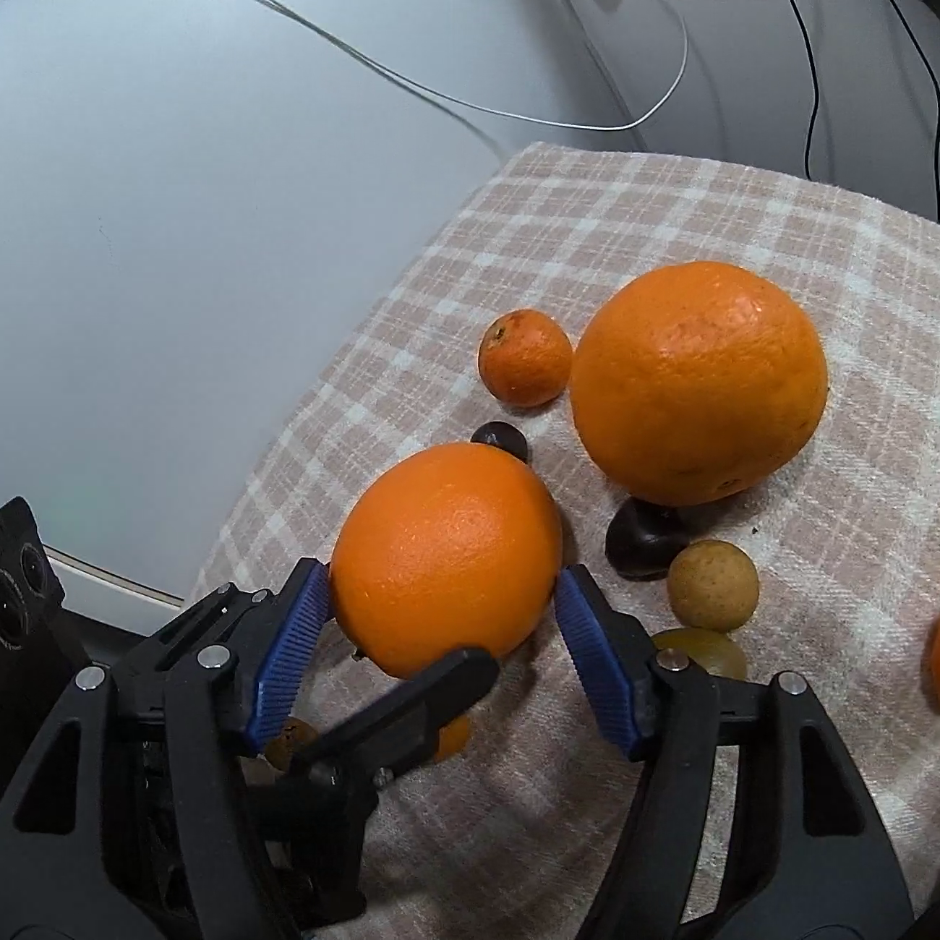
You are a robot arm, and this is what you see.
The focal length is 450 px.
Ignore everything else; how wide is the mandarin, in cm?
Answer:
Roughly 3.9 cm.
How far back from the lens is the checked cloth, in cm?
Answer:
Roughly 18.7 cm.
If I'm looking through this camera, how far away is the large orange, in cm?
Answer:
Roughly 10.5 cm.
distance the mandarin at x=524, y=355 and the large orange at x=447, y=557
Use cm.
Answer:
Roughly 8.7 cm.
